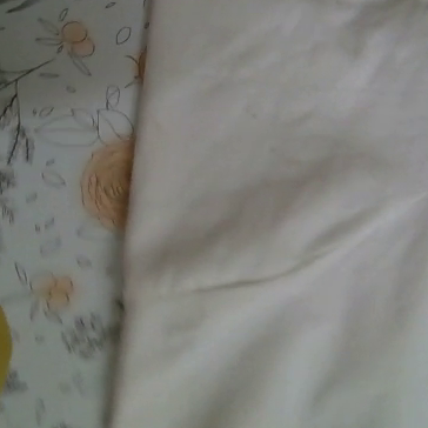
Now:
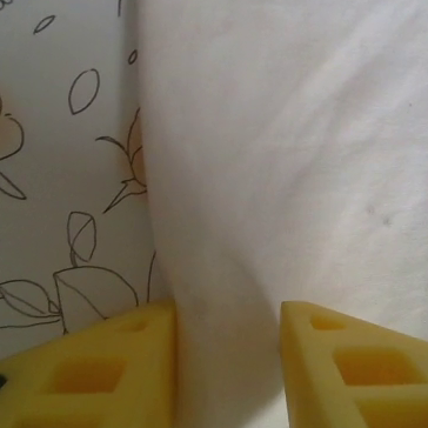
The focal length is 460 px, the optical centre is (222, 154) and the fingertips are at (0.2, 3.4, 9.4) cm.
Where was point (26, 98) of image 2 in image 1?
[97, 33]
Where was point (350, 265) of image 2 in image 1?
[235, 131]
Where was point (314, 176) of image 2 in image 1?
[221, 90]
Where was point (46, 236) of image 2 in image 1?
[97, 93]
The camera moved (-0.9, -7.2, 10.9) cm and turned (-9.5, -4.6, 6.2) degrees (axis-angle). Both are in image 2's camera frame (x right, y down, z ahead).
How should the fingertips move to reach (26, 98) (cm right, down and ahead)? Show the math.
In image 1: (97, 33)
Lens distortion: small
Without the rotation = (97, 33) rotated by (9.5, 4.6, -6.2) degrees = (113, -36)
Disparity in y = -36 - 98 = -134 px
Pixels from centre = -36 - 154 = -190 px
Depth = (focal length * move down - pixels from centre * move ahead) / disparity = (460 * (-7.2) - (-190) * 10.9) / (-134) = (-3312 - (-2071)) / (-134) = -1241 / (-134) = 9.3 cm
Right of the camera = (x - centre x) * depth / focal length = (26 - 222) * 9.3 / 460 = -4.0 cm
Down from the camera = (y - centre y) * depth / focal length = (98 - 154) * 9.3 / 460 = -1.1 cm
From the fingertips = (right, down, depth) - fingertips = (-4.0, -1.1, 9.3) - (0.2, 3.4, 9.4) = (-4.2, -4.5, -0.1) cm
Is that point where the fingertips would close? no
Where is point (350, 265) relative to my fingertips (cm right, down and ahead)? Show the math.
In image 1: (235, 131)
Lens distortion: small
Without the rotation = (235, 131) rotated by (9.5, 4.6, -6.2) degrees = (266, 50)
Disparity in y = 50 - 265 = -215 px
Pixels from centre = 50 - 154 = -104 px
Depth = (focal length * move down - pixels from centre * move ahead) / disparity = (460 * (-7.2) - (-104) * 10.9) / (-215) = (-3312 - (-1133.6)) / (-215) = -2178.4 / (-215) = 10.1 cm
Right of the camera = (x - centre x) * depth / focal length = (350 - 222) * 10.1 / 460 = 2.8 cm
Down from the camera = (y - centre y) * depth / focal length = (265 - 154) * 10.1 / 460 = 2.4 cm
From the fingertips = (right, down, depth) - fingertips = (2.8, 2.4, 10.1) - (0.2, 3.4, 9.4) = (2.6, -1.0, 0.7) cm
Is that point where the fingertips would close? maybe
